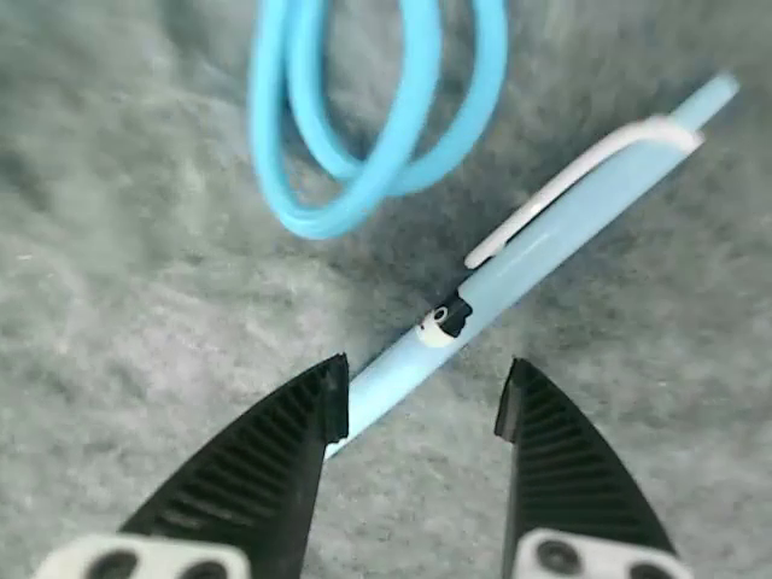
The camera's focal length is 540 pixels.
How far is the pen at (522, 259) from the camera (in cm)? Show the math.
True size ≈ 1.5 cm
Edges: (497, 229), (540, 280)
Apparent size = √((540 - 497)² + (280 - 229)²) = 67 px
Depth = focal length × true size / apparent size = 540 × 1.5 / 67 = 12.1 cm
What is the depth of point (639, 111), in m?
0.110
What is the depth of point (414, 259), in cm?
12.4
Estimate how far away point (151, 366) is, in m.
0.138
